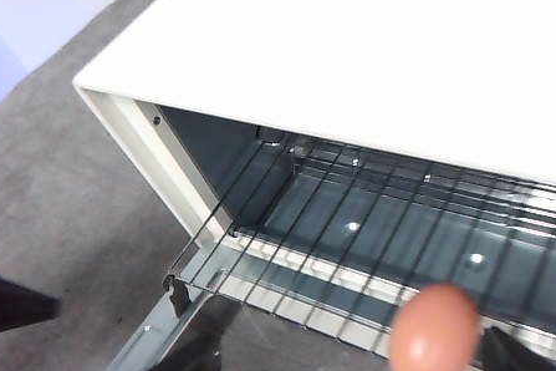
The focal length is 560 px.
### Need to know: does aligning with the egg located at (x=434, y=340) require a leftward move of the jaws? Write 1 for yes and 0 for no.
0

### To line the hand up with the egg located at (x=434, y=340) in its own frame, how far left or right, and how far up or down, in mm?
right 43 mm and down 96 mm

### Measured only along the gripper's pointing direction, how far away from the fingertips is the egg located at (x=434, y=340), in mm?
145 mm

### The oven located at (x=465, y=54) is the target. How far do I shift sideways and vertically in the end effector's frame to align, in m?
right 0.051 m and up 0.047 m

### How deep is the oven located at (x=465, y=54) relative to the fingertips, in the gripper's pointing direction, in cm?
15.7 cm

